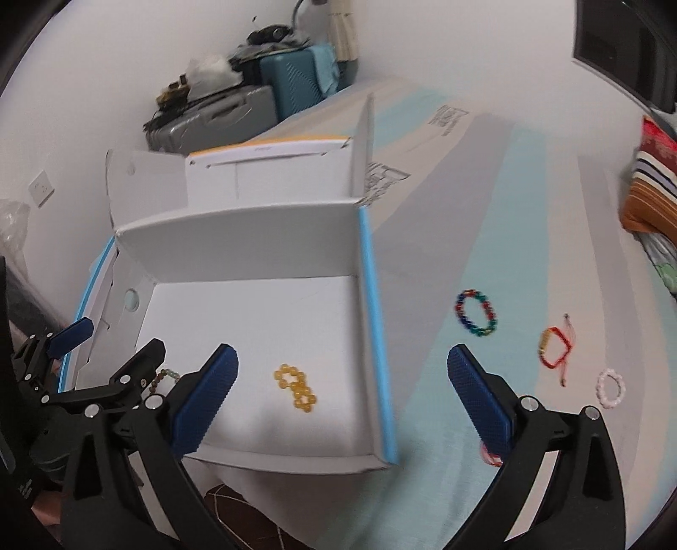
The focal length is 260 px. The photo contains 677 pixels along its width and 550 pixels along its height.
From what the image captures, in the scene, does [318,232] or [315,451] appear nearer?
[315,451]

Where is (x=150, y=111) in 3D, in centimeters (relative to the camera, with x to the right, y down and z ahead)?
(-70.5, -59.2, 59.8)

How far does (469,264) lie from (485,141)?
1.869ft

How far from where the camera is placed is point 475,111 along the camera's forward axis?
2.588 ft

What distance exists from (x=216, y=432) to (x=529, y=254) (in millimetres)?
534

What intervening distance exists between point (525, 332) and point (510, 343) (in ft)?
0.111

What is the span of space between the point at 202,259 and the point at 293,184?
0.763ft

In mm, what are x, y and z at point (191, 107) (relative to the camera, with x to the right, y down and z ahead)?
(-501, -548, 607)

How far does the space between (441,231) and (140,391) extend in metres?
0.434

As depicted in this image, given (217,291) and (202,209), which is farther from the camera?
(217,291)

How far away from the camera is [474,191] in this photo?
495 millimetres

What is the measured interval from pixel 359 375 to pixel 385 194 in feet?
1.121

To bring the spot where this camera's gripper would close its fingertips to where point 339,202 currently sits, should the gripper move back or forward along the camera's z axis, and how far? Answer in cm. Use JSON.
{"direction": "forward", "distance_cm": 12.4}

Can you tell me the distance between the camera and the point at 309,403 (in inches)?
9.69

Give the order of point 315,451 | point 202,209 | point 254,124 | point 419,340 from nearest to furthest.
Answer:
point 315,451 → point 202,209 → point 419,340 → point 254,124

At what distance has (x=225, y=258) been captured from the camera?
0.306 m

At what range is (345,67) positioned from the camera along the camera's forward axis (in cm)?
99.3

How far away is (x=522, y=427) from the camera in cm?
5.6

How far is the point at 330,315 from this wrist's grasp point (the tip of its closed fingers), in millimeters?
182

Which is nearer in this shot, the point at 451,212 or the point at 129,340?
the point at 129,340

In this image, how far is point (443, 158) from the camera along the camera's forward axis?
23.33 inches

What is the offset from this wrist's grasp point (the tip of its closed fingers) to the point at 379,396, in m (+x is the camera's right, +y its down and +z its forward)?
(0.020, 0.039, 0.021)

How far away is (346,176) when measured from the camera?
458 millimetres

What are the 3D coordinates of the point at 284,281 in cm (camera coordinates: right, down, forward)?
(-8.2, 0.8, 34.1)

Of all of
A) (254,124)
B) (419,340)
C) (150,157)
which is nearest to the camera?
(419,340)

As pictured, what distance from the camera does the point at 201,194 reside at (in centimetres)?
45.2

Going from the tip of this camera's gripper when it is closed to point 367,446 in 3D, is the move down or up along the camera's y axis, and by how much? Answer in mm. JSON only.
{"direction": "down", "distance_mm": 133}
